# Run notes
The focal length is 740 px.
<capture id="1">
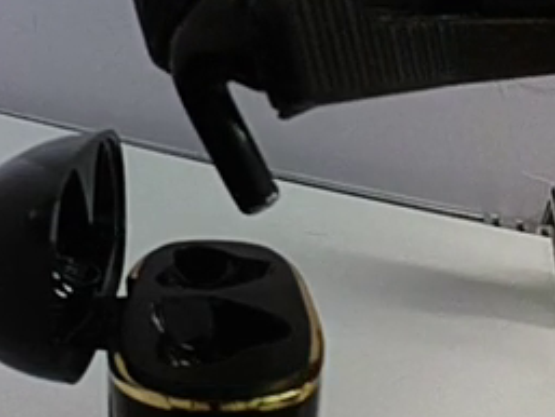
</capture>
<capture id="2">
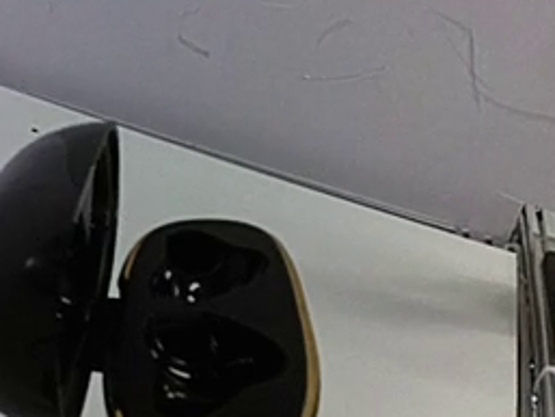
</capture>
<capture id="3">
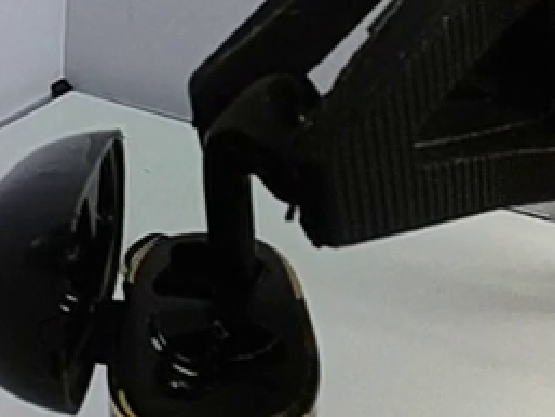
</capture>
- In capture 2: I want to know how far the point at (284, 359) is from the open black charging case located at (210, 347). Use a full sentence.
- A straight line from the point at (284, 359) to the open black charging case located at (210, 347) would be 0.9 centimetres long.
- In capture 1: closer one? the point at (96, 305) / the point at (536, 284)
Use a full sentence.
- Of the point at (96, 305) and the point at (536, 284), the shallower in depth is the point at (96, 305).
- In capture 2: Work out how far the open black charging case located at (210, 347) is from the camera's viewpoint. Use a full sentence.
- The open black charging case located at (210, 347) has a depth from the camera of 8.5 centimetres.
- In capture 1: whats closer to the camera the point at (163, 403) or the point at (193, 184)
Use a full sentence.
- Of the point at (193, 184) and the point at (163, 403), the one nearer the lens is the point at (163, 403).
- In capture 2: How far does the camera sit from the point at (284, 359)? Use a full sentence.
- The camera is separated from the point at (284, 359) by 8.4 centimetres.
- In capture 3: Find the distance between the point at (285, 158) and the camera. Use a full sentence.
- The point at (285, 158) is at a depth of 8.6 centimetres.
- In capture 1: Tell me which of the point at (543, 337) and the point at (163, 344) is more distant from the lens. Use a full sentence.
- Between the point at (543, 337) and the point at (163, 344), the greater distance from the camera belongs to the point at (543, 337).
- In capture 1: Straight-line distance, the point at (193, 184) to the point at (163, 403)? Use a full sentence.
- distance from the point at (193, 184) to the point at (163, 403) is roughly 72.7 centimetres
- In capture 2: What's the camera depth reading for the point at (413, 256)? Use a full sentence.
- The range from the camera to the point at (413, 256) is 77.4 centimetres.
